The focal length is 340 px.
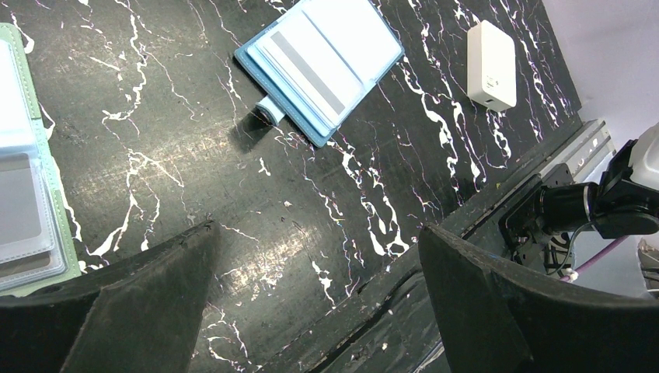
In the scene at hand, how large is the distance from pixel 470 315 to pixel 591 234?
58.5 centimetres

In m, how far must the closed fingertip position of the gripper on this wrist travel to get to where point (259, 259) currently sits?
0.122

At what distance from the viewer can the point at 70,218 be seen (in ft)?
0.659

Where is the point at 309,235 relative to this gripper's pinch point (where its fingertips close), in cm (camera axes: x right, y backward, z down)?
(-0.9, -13.2, 2.1)

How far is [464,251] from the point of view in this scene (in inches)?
4.17

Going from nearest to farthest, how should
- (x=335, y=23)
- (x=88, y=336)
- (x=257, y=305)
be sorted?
(x=88, y=336) → (x=257, y=305) → (x=335, y=23)

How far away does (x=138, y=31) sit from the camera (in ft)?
0.773

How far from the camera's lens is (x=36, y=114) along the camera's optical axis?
0.645 ft

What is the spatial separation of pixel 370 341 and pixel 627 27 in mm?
630

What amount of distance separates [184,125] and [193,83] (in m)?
0.034

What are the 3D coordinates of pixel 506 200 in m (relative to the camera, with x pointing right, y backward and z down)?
(0.238, -0.434, 0.013)

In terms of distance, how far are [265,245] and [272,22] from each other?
0.193 m

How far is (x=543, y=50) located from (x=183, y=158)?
0.591 m

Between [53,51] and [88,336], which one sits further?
[53,51]

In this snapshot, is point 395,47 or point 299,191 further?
point 395,47

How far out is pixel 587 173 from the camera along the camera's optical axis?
558 mm

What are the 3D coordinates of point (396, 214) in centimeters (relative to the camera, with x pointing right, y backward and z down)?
(7.3, -33.3, 2.4)

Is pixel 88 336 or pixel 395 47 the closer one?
pixel 88 336

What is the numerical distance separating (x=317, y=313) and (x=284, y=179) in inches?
4.43

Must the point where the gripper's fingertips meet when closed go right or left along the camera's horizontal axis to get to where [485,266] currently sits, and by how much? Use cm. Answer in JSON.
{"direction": "right", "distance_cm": 4.7}

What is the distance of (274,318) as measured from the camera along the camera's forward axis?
0.256 meters

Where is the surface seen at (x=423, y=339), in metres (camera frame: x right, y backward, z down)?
(0.099, -0.330, 0.148)

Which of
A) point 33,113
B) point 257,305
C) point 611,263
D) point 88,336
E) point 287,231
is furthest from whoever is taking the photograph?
point 611,263

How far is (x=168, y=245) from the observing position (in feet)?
0.366

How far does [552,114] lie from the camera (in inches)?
20.85

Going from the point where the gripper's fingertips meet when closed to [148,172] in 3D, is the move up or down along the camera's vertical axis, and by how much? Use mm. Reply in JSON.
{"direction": "up", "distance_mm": 30}

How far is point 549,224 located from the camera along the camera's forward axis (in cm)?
43.9
